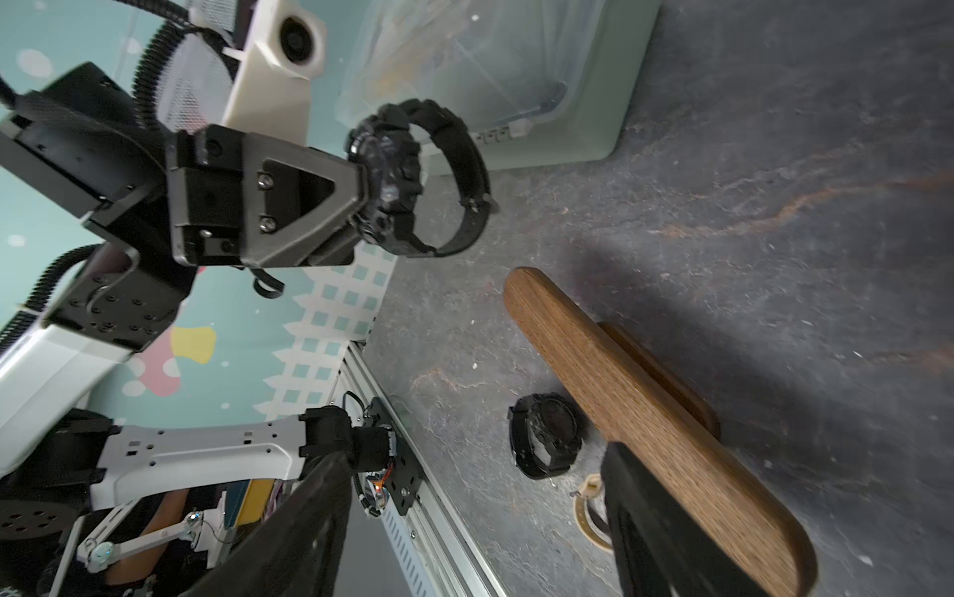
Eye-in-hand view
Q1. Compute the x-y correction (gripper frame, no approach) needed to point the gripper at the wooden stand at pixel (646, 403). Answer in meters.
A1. The in-plane displacement from the gripper axis to the wooden stand at pixel (646, 403) amounts to 0.11 meters to the right and 0.07 meters down.

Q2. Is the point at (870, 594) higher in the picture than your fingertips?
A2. No.

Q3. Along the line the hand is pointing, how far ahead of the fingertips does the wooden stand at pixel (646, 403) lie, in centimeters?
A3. 10 centimeters forward.

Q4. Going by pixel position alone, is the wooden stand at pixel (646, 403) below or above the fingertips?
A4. In the photo, the wooden stand at pixel (646, 403) is above the fingertips.

